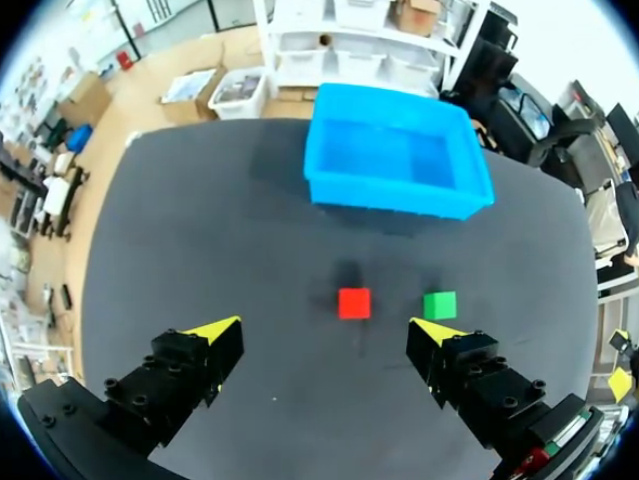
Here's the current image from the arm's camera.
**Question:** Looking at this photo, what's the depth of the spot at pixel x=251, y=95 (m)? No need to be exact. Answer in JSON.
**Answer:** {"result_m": 1.14}

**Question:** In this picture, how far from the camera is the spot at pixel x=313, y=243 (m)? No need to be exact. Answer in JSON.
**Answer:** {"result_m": 0.27}

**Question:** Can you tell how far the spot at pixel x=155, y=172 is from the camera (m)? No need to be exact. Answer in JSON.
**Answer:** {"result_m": 0.30}

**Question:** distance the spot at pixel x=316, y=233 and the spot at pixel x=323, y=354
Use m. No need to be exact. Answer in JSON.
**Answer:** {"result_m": 0.14}

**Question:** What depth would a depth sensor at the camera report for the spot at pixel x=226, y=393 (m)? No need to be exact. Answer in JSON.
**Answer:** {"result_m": 0.21}

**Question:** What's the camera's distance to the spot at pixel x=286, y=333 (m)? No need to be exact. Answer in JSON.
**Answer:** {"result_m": 0.24}

